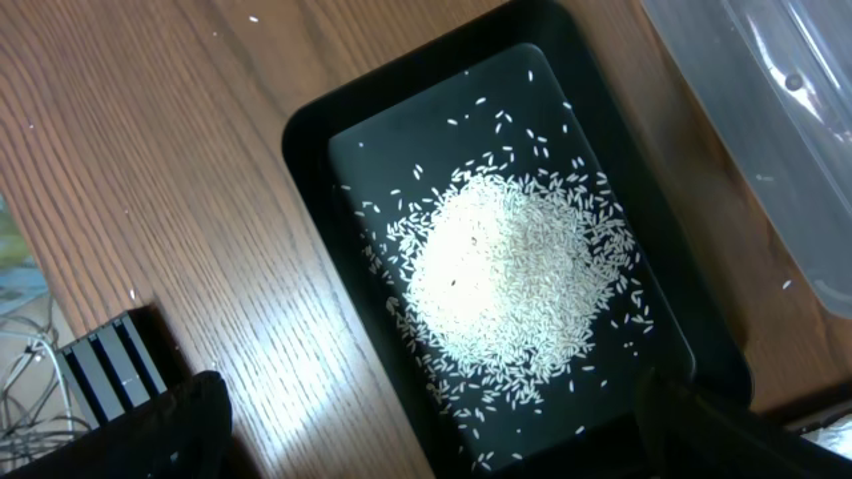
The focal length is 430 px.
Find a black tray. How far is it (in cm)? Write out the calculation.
Location: (360, 133)
Edge pixels: (370, 337), (660, 196)
Apparent size = √((660 - 370)² + (337 - 196)²) = 322 px
Actual size ≈ 19.7 cm
Distance = focal length × actual size / apparent size = 430 × 19.7 / 322 = 26.3 cm
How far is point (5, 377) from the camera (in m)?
1.151
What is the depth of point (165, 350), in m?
0.296
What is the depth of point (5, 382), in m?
1.152
